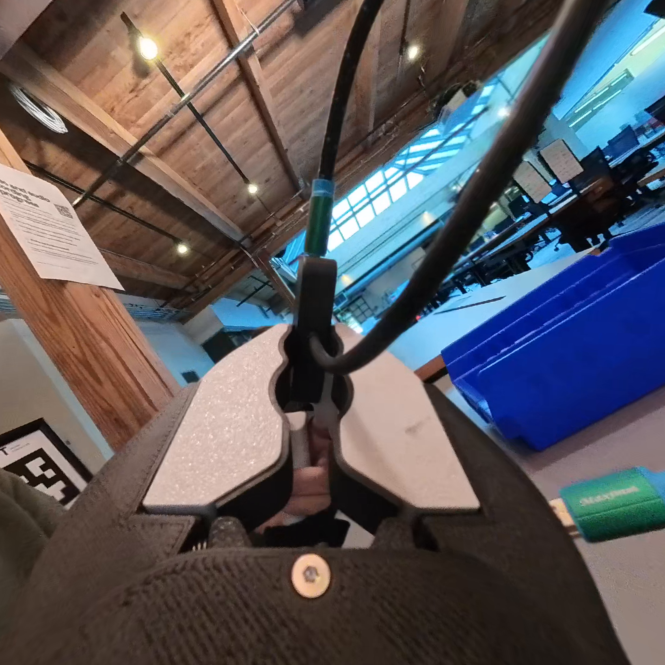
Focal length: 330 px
From point (494,487) to the plain black slab at pixel (314,295) it is 0.08 m.
The estimated distance from point (441,52) to point (606,115) is 2.76 m.
Between the plain black slab at pixel (314,295) and point (448,54), the one more in the foreground is the plain black slab at pixel (314,295).
From the viewpoint of this photo, point (62,395) is 2.79 m away.
The depth of point (494,487) is 0.07 m.
The estimated distance from point (603,66) to point (63,427) is 8.22 m.
Relative to the camera, point (603,66) sits at a depth of 5.23 m.
From the camera's viewpoint, the closer of point (441,52) and point (63,427) is point (63,427).
